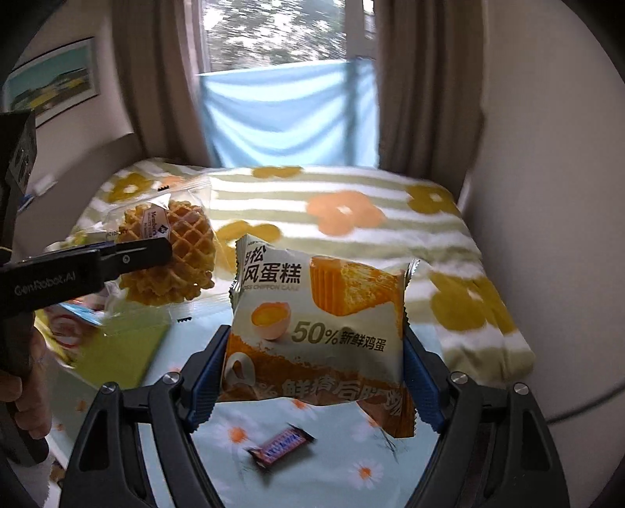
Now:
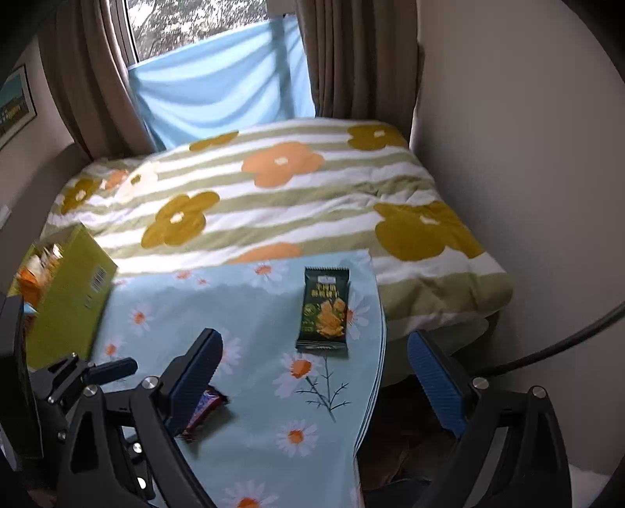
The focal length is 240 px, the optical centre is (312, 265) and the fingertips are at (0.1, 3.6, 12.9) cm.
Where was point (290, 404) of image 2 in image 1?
[364, 447]
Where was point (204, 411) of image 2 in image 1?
[290, 449]
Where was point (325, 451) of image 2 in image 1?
[387, 486]
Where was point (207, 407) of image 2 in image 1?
[293, 446]
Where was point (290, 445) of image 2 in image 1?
[359, 479]
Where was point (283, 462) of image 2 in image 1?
[350, 493]
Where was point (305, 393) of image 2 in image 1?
[377, 439]
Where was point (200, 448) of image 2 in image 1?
[273, 478]
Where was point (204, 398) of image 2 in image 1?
[290, 437]
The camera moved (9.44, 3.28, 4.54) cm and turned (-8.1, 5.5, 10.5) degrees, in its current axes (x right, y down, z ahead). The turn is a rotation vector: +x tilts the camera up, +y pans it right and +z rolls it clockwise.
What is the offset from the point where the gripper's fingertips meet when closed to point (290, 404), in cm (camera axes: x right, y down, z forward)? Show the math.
In image 1: (364, 447)
Lens distortion: too large to triangulate
Depth by eye ≈ 20.4 cm
Right of the camera ≈ -2.1 cm
Down from the camera ≈ 13.5 cm
Offset = (right, down, depth) − fingertips = (-2.1, 13.5, 20.4) − (0.1, 3.6, 12.9) = (-2.2, 9.9, 7.5) cm
If I closed now, would that point be between the fingertips? no
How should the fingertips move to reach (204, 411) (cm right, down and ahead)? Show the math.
In image 1: (290, 449)
Lens distortion: too large to triangulate
Depth by eye ≈ 18.9 cm
Right of the camera ≈ -10.8 cm
Down from the camera ≈ 14.6 cm
Offset = (right, down, depth) − fingertips = (-10.8, 14.6, 18.9) − (0.1, 3.6, 12.9) = (-10.9, 11.0, 6.0) cm
If I closed now, would that point be between the fingertips? no
